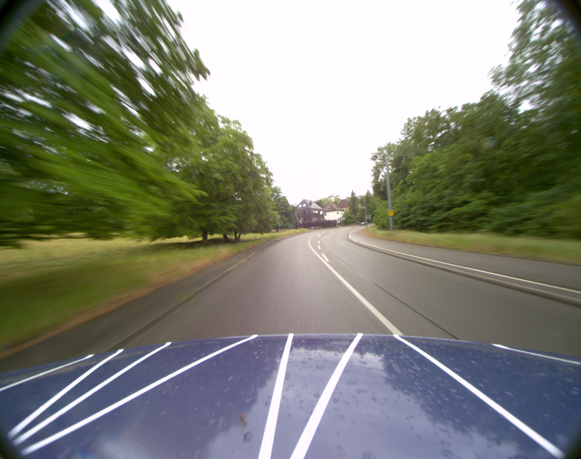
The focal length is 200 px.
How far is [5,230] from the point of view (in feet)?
20.4

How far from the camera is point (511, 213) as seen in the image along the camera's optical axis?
490 inches

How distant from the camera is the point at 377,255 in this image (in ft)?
39.2

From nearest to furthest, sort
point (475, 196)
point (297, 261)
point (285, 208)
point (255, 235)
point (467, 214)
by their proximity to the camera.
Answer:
point (297, 261) < point (467, 214) < point (475, 196) < point (255, 235) < point (285, 208)

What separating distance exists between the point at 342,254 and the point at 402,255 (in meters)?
3.26

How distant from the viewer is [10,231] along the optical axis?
20.9 ft

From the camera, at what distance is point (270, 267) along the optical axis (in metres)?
9.10

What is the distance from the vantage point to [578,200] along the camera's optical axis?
27.2 ft

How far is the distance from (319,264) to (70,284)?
8672 mm

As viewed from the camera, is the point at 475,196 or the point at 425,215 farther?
the point at 425,215

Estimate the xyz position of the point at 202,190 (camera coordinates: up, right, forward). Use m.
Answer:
(2.88, -6.31, 14.39)

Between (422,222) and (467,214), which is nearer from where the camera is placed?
(467,214)

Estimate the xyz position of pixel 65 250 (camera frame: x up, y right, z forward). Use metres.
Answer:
(-1.80, -22.05, 19.88)

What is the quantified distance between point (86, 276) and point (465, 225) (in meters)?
22.1

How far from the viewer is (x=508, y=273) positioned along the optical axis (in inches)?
244

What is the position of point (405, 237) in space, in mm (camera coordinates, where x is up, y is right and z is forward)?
(-436, 8421, 15127)

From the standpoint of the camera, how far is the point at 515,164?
1522 centimetres

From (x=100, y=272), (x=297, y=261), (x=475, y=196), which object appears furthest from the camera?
(x=475, y=196)

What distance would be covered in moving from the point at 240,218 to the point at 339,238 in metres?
16.8

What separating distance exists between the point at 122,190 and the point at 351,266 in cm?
797

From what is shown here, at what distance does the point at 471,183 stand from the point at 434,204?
2864 millimetres

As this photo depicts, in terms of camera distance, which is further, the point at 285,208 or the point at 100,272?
the point at 285,208

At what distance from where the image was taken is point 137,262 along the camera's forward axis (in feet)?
30.7
